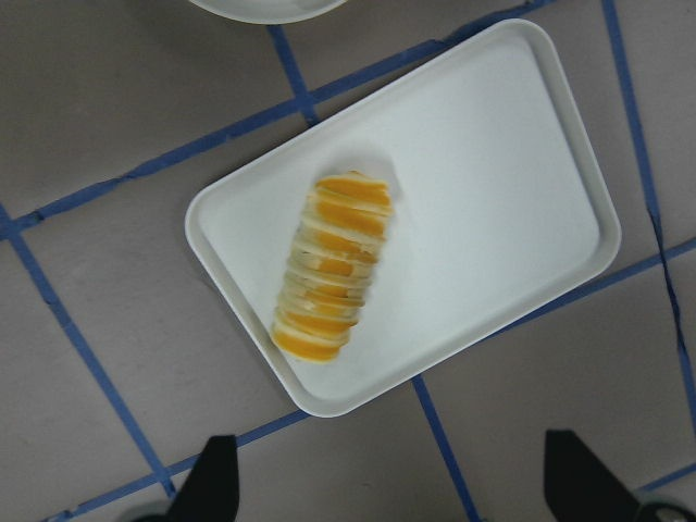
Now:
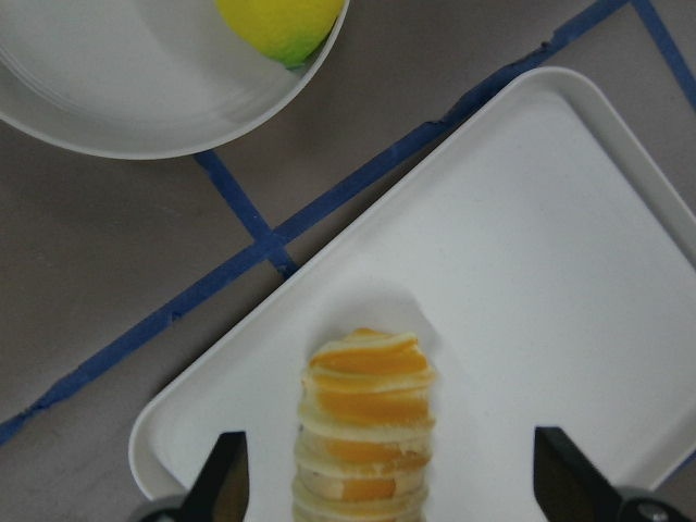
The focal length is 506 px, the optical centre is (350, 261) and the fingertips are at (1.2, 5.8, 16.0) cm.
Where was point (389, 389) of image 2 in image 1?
[362, 209]
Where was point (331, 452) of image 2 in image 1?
[318, 239]
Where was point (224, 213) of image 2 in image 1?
[279, 72]
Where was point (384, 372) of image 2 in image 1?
[362, 198]
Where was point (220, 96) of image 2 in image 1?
out of view
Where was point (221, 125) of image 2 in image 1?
[292, 8]
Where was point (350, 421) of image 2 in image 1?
[334, 222]
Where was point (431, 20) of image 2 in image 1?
out of view
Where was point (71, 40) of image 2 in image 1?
out of view
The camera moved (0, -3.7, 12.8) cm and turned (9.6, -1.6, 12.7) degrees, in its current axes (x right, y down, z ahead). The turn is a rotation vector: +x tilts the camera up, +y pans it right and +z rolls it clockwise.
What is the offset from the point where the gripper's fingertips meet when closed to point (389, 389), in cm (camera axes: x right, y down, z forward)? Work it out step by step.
Match in image 1: (362, 209)
Lens distortion: small
With the camera's turn undone = (362, 209) rotated by (-9.6, 1.6, -12.7) degrees = (374, 290)
Shift in y = 290 - 389 = -99 px
Pixels from centre = 290 - 261 = 29 px
Depth = (focal length * move down - pixels from centre * move ahead) / shift = (506 * (-3.7) - 29 * 12.8) / (-99) = (-1872.2 - 371.2) / (-99) = -2243.4 / (-99) = 22.7 cm
Right of the camera = (x - centre x) * depth / focal length = (389 - 350) * 22.7 / 506 = 1.7 cm
Down from the camera = (y - centre y) * depth / focal length = (389 - 261) * 22.7 / 506 = 5.7 cm
From the fingertips = (right, down, depth) - fingertips = (1.7, 5.7, 22.7) - (1.2, 5.8, 16.0) = (0.5, -0.1, 6.7) cm
Between the fingers? no
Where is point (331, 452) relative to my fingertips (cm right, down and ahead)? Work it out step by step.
Match in image 1: (318, 239)
Lens distortion: small
With the camera's turn undone = (318, 239) rotated by (-9.6, 1.6, -12.7) degrees = (337, 329)
Shift in y = 329 - 452 = -123 px
Pixels from centre = 329 - 261 = 68 px
Depth = (focal length * move down - pixels from centre * move ahead) / shift = (506 * (-3.7) - 68 * 12.8) / (-123) = (-1872.2 - 870.4) / (-123) = -2742.6 / (-123) = 22.3 cm
Right of the camera = (x - centre x) * depth / focal length = (331 - 350) * 22.3 / 506 = -0.8 cm
Down from the camera = (y - centre y) * depth / focal length = (452 - 261) * 22.3 / 506 = 8.4 cm
From the fingertips = (right, down, depth) - fingertips = (-0.8, 8.4, 22.3) - (1.2, 5.8, 16.0) = (-2.0, 2.6, 6.3) cm
Between the fingers? no
